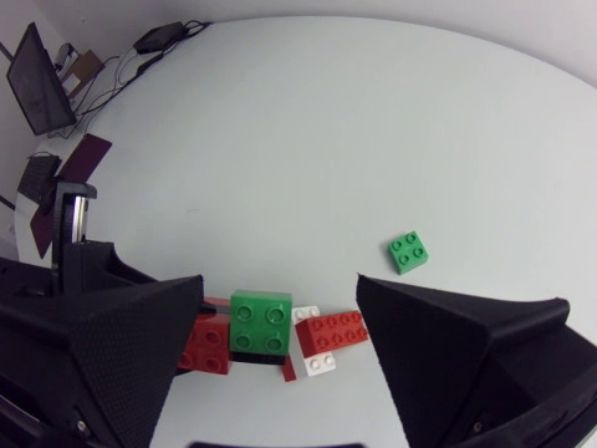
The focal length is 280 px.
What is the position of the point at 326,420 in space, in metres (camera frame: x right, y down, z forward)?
(0.029, 0.190, 0.226)

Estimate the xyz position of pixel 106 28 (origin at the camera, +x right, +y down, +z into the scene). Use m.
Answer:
(-1.080, -1.102, 1.032)

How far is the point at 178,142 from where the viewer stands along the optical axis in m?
0.47

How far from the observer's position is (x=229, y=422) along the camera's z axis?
0.24 metres

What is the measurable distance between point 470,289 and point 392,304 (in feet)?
0.70

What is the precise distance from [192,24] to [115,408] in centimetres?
109.7

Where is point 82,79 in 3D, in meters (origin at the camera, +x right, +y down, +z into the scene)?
(-1.613, -1.073, 1.453)

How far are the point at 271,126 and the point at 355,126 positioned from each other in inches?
5.09

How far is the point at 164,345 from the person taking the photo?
0.263 feet

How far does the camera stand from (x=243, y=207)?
363mm

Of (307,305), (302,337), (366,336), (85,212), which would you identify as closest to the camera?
(85,212)

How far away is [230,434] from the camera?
23.8cm

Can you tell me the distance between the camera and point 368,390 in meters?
0.23

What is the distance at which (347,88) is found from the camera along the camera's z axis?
1.343ft

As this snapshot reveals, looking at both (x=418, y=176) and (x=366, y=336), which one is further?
(x=418, y=176)

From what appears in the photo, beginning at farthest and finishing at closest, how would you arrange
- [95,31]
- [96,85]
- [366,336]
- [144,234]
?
[95,31] > [96,85] > [144,234] > [366,336]

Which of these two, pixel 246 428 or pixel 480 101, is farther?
pixel 480 101

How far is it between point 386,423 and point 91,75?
7.949ft

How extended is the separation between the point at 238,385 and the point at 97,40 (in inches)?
82.02

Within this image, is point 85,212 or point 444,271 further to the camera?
point 444,271

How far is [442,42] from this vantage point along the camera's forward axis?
1.337 ft

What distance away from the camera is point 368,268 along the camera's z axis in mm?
284

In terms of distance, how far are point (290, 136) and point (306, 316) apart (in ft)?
0.85
